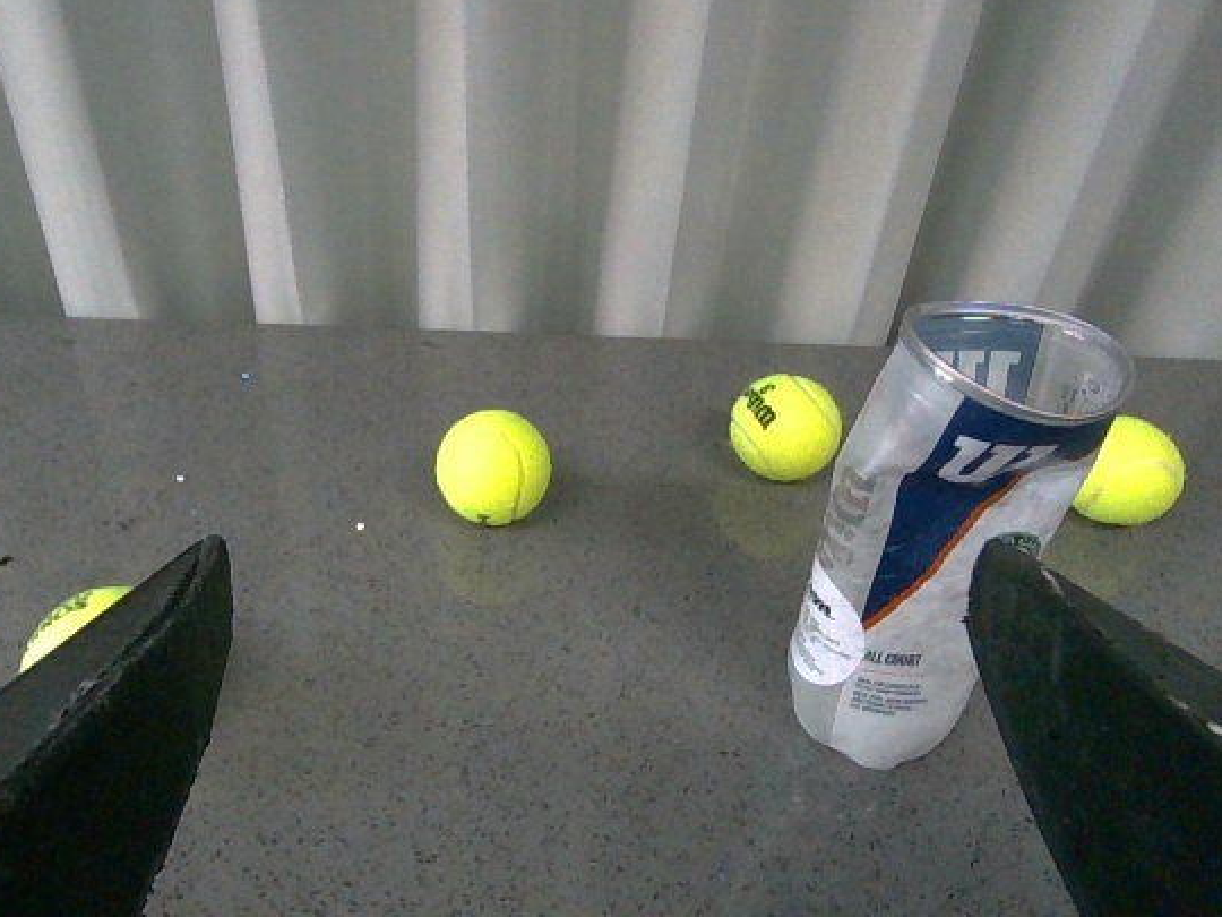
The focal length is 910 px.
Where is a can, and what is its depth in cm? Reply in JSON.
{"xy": [942, 535], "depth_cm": 33.9}
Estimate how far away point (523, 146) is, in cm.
67.1
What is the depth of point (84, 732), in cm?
7.1
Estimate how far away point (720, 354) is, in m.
0.737
